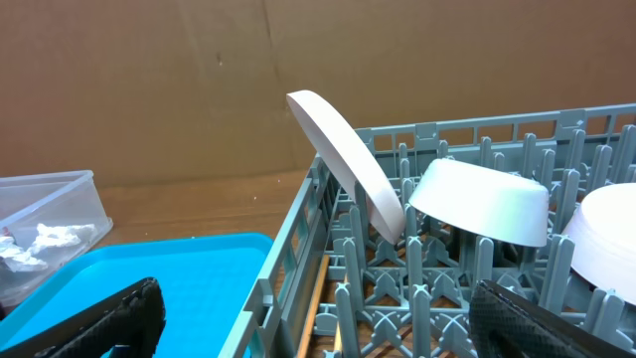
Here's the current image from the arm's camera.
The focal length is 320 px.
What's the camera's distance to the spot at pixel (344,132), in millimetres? 253 millimetres
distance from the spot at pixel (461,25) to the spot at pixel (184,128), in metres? 0.533 metres
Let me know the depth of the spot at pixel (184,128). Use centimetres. 64.5 centimetres
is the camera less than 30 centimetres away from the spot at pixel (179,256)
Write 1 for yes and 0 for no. 0
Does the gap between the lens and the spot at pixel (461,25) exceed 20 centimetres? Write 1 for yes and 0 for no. 1
